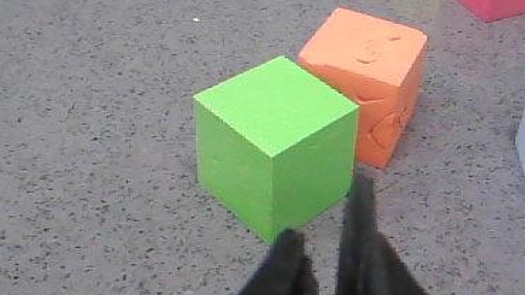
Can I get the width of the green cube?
About 93 mm.

